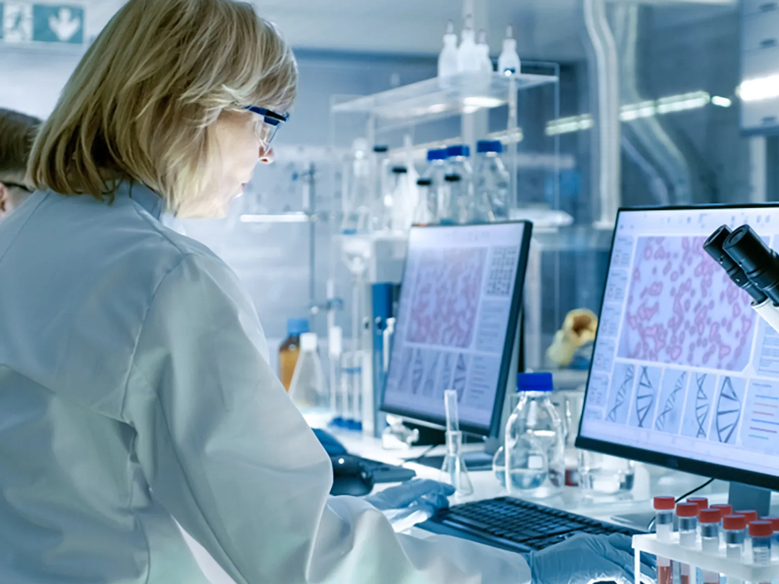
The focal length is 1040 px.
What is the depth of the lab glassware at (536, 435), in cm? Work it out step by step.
Endpoints: (533, 372), (533, 497)
True size ≈ 21.2 cm
Size in the image = 497 - 372 = 125 px
Depth = focal length · true size / size in the image = 1040 · 21.2 / 125 = 176.4 cm
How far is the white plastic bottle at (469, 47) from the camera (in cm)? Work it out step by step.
Endpoints: (467, 15), (475, 72)
True size ≈ 15.9 cm
Size in the image = √((475 - 467)² + (72 - 15)²) = 58 px
Depth = focal length · true size / size in the image = 1040 · 15.9 / 58 = 285.1 cm
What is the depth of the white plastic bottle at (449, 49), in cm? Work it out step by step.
Endpoints: (448, 21), (448, 77)
True size ≈ 15.6 cm
Size in the image = 77 - 21 = 56 px
Depth = focal length · true size / size in the image = 1040 · 15.6 / 56 = 289.7 cm
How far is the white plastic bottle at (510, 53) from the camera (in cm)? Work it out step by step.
Endpoints: (508, 25), (510, 75)
True size ≈ 12.8 cm
Size in the image = √((510 - 508)² + (75 - 25)²) = 50 px
Depth = focal length · true size / size in the image = 1040 · 12.8 / 50 = 266.2 cm
